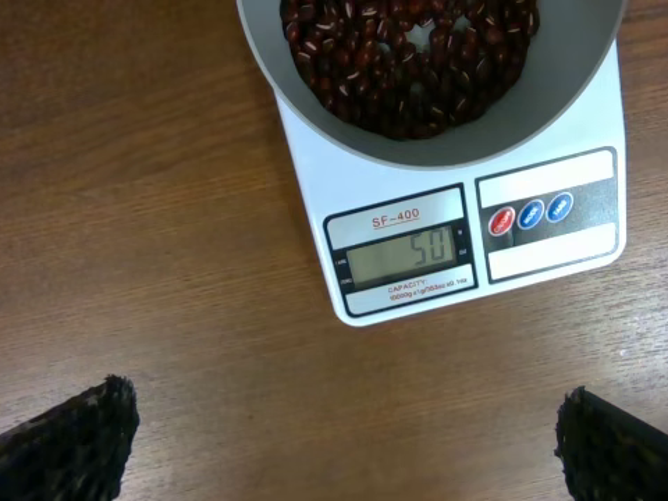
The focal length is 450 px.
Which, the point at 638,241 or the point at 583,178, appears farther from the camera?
the point at 638,241

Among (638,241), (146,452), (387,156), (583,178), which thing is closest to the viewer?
(387,156)

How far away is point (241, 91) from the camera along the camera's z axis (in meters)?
0.221

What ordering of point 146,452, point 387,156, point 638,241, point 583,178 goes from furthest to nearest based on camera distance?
1. point 146,452
2. point 638,241
3. point 583,178
4. point 387,156

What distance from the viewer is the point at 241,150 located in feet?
0.747

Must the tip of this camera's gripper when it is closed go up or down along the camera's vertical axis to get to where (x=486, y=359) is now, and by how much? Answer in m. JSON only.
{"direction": "down", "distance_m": 0.029}

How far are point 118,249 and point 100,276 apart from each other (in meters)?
0.018

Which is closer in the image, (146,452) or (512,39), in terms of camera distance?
(512,39)

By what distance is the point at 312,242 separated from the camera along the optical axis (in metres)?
0.238

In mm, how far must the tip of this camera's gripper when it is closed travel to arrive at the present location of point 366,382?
168

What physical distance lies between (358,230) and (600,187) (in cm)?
11.9

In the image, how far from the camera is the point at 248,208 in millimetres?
234

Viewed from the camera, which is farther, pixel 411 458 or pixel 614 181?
pixel 411 458

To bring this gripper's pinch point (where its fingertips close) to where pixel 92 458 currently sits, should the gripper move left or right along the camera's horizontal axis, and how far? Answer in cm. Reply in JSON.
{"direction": "left", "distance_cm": 4.9}

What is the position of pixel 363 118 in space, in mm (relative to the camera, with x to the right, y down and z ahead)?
(13, -54, 186)

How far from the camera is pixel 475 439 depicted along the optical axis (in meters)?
0.266

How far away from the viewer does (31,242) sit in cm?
23.9

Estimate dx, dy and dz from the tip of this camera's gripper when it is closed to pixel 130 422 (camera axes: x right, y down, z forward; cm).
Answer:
(-4.7, 0.3, 0.3)

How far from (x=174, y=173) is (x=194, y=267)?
50 mm

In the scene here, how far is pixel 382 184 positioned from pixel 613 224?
11.8 centimetres

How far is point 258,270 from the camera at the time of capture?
0.794ft

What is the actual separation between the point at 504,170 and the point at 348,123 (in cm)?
7.9

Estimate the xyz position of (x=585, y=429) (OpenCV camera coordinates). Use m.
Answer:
(0.050, 0.036, 0.087)

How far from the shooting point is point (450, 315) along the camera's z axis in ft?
0.812

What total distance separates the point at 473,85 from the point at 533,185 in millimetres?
61

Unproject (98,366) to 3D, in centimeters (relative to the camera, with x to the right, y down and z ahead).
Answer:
(-13.0, 6.4, 25.5)

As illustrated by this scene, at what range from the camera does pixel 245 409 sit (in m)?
0.261
